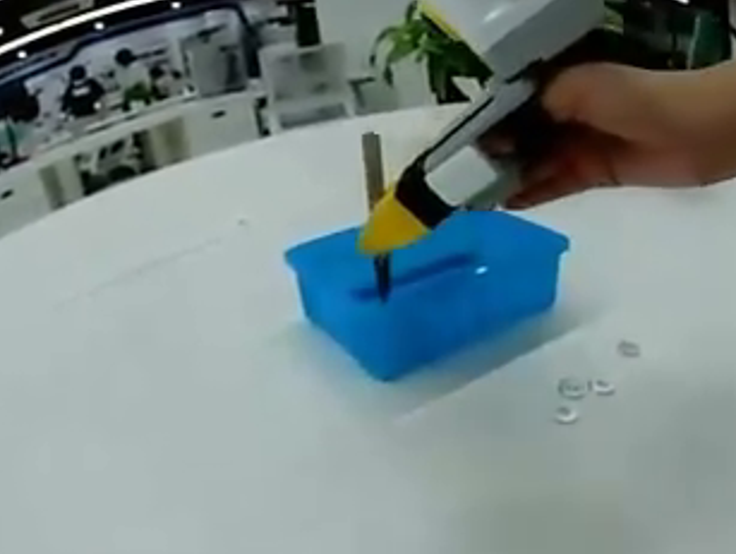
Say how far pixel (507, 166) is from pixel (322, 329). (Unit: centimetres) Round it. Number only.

18

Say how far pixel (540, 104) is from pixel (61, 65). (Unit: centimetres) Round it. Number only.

596

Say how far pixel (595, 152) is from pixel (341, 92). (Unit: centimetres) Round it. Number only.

281

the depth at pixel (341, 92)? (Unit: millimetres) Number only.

2835

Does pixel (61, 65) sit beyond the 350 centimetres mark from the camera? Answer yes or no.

yes

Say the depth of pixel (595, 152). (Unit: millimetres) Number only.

234

